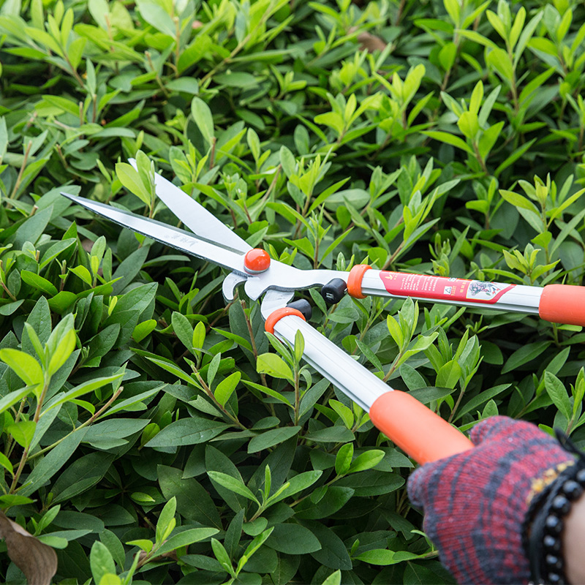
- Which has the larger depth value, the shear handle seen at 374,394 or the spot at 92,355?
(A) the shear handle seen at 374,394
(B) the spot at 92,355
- (B)
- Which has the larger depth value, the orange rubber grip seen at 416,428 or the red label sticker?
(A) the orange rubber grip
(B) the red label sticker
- (B)
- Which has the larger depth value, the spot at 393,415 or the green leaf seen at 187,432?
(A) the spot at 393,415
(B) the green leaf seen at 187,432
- (B)
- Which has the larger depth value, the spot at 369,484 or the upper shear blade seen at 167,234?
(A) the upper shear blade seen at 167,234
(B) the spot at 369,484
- (A)
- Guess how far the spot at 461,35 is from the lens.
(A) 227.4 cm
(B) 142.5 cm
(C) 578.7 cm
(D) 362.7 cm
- (B)
